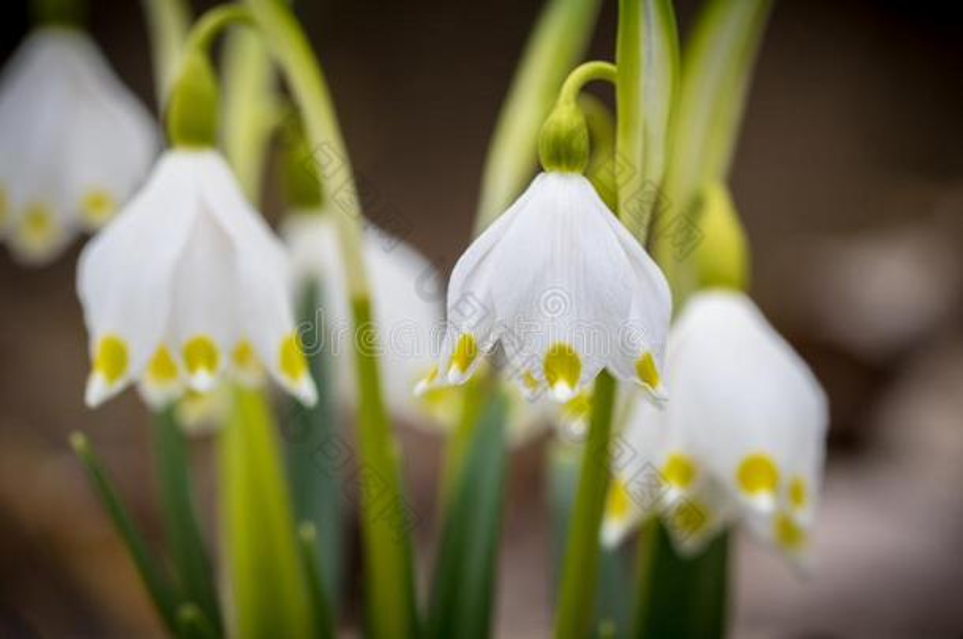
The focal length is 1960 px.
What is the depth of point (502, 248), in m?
0.157
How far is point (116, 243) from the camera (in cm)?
17.6
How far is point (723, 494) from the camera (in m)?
0.188
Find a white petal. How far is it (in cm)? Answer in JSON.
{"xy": [134, 273], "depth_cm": 17.4}
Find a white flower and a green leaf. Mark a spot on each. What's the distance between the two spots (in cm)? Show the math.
White flower: at (726, 433), depth: about 18.2 cm
Green leaf: at (318, 448), depth: about 22.4 cm
Gap across the image: about 4.2 cm
Depth gap = 22.4 - 18.2 = 4.2 cm
Distance = sqrt(gap across the image^2 + depth gap^2) = sqrt(4.2^2 + 4.2^2) = 5.9 cm
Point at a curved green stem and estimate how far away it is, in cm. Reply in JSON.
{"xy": [586, 78], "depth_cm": 16.4}
